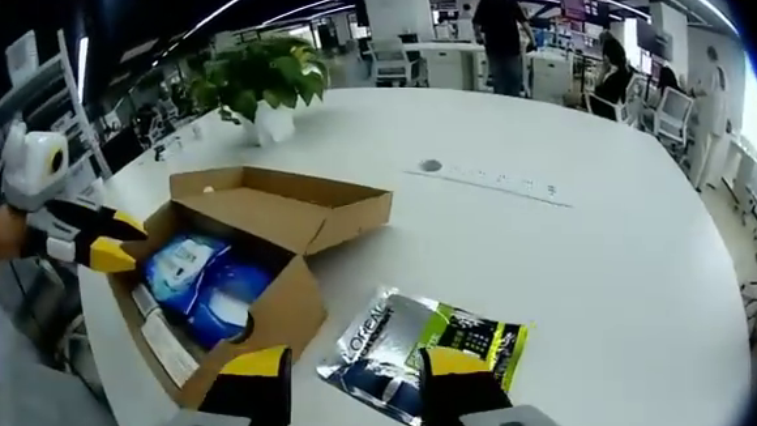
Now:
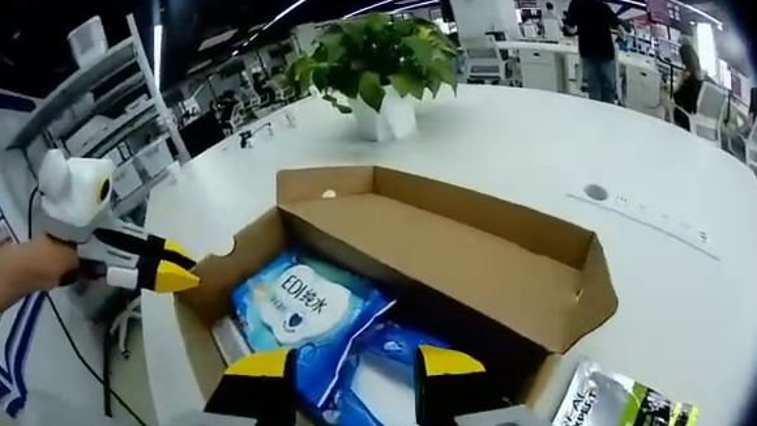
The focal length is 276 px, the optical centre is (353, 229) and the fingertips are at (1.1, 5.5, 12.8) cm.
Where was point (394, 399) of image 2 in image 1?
[227, 304]
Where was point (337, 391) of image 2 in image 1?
[195, 304]
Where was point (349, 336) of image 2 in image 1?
[204, 270]
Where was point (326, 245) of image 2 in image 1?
[202, 222]
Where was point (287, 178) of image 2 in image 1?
[178, 179]
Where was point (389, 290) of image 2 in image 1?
[228, 240]
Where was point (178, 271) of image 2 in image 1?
[112, 249]
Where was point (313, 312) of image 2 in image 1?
[189, 264]
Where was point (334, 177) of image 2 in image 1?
[212, 176]
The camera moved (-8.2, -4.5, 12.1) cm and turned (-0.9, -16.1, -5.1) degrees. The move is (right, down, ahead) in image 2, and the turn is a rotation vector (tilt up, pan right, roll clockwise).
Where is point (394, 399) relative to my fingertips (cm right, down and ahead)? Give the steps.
Same point in image 1: (227, 304)
Lens distortion: too large to triangulate
Estimated depth ≈ 15.1 cm
Right of the camera ≈ 2.7 cm
Down from the camera ≈ 10.9 cm
From the fingertips = (right, down, depth) - fingertips = (2.7, 10.9, 15.1) - (1.1, 5.5, 12.8) = (1.6, 5.4, 2.3) cm
Between the fingers? no
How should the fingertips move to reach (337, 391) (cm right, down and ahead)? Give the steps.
Same point in image 1: (195, 304)
Lens distortion: too large to triangulate
Estimated depth ≈ 15.7 cm
Right of the camera ≈ -1.0 cm
Down from the camera ≈ 10.5 cm
From the fingertips = (right, down, depth) - fingertips = (-1.0, 10.5, 15.7) - (1.1, 5.5, 12.8) = (-2.1, 5.0, 2.9) cm
Between the fingers? no
